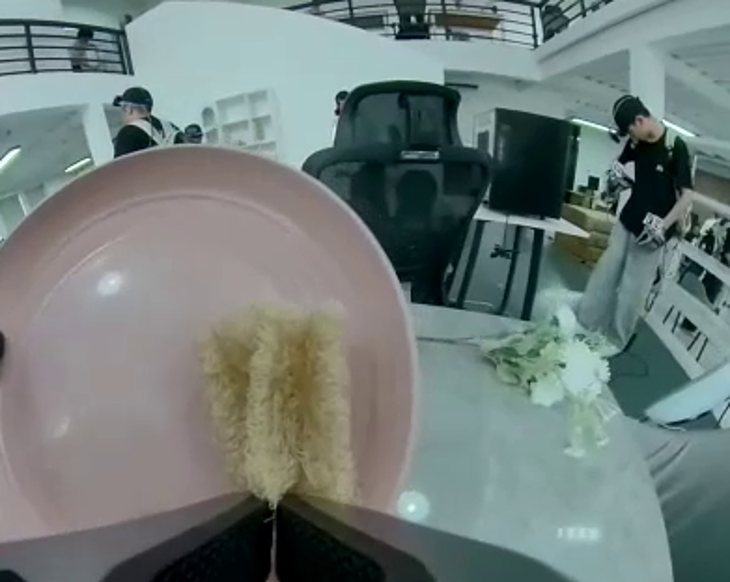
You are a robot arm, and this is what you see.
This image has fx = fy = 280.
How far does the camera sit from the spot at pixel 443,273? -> 96.3 centimetres
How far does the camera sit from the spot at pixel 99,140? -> 236.5 centimetres
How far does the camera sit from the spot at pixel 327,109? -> 302.0 centimetres
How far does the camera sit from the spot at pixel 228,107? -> 289.3 centimetres
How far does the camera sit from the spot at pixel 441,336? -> 47.2 centimetres
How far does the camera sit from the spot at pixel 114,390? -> 10.1 centimetres
